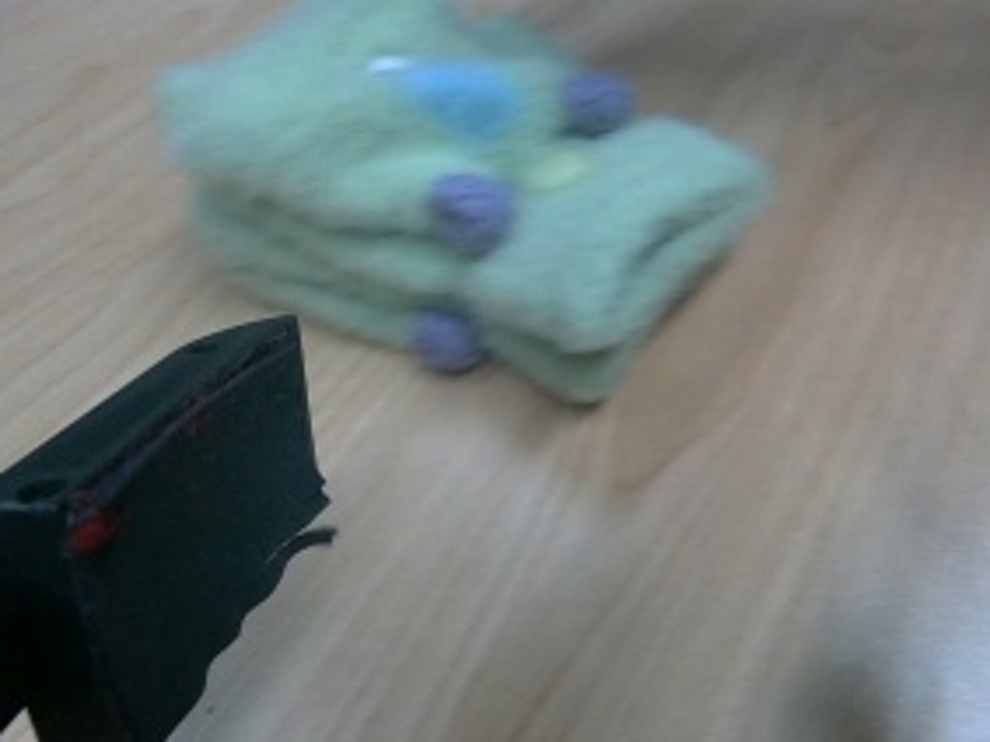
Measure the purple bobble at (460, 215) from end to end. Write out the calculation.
Actual span ~ 1.5 cm
Edge pixels: (432, 215), (512, 215)
Apparent span = 512 - 432 = 80 px
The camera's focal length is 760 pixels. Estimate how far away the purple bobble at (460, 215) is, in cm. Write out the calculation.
Distance = focal length * actual span / apparent span = 760 * 1.5 / 80 = 14.2 cm
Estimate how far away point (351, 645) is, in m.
0.12
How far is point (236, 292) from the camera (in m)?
0.18
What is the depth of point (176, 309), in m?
0.17
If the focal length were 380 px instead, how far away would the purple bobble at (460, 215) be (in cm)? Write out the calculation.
Distance = focal length * actual span / apparent span = 380 * 1.5 / 80 = 7.1 cm
